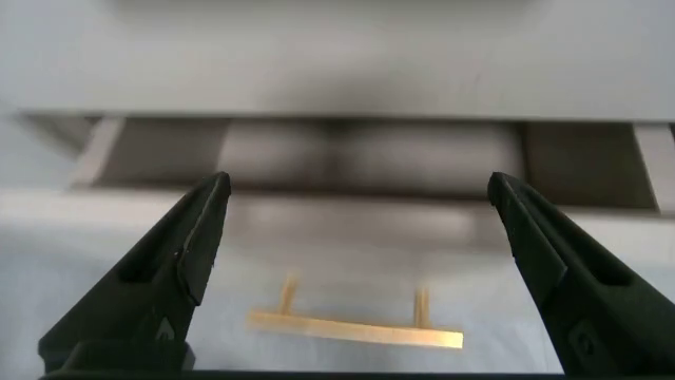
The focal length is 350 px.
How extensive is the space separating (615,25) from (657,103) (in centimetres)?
6.2

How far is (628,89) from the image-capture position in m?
0.159

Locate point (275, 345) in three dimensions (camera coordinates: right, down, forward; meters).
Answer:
(-0.111, 0.290, 0.638)

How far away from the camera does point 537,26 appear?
0.137 m

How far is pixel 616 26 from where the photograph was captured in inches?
5.22

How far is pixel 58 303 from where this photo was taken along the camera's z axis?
0.726 metres

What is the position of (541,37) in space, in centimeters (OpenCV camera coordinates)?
(8.4, -6.2, 14.1)

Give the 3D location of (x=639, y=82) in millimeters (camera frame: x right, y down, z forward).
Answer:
(138, -48, 156)

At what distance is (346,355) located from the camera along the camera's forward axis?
624 mm

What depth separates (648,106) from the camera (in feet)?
0.549

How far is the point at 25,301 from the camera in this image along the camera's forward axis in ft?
2.418

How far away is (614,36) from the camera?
0.136m

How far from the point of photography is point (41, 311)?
28.45 inches
